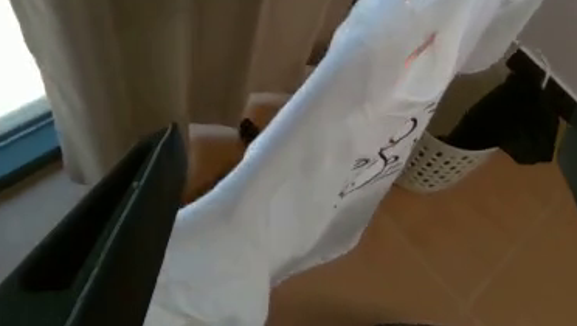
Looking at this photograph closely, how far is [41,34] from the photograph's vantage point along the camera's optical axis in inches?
29.04

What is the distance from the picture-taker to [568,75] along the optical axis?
1.617m

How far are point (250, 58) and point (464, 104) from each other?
704 mm

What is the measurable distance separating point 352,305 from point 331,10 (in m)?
0.748

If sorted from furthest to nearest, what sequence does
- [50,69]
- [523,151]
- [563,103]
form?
[563,103]
[523,151]
[50,69]

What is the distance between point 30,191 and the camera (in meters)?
1.269

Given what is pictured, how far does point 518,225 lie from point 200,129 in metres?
0.978

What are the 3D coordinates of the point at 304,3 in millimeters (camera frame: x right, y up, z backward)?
(38, 369, -1166)

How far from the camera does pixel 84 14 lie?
0.726 meters

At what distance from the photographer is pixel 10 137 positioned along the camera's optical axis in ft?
4.224

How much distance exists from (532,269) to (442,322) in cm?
34.5

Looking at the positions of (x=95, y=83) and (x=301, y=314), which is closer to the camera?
(x=95, y=83)

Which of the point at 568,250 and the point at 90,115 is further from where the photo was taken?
the point at 568,250

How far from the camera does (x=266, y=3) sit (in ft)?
3.392

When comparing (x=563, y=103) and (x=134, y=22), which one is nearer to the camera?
(x=134, y=22)

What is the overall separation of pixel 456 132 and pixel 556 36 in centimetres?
55.1

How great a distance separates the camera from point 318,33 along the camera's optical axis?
4.287 ft

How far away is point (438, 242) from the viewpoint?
4.574ft

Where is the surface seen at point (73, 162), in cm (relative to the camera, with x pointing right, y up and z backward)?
(-46.2, 0.2, -113.4)

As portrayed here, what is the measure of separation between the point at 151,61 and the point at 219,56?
0.697ft

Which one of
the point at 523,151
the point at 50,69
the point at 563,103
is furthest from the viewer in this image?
the point at 563,103

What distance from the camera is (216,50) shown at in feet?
3.658

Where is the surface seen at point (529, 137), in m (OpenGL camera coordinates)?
(0.604, 0.065, -1.215)
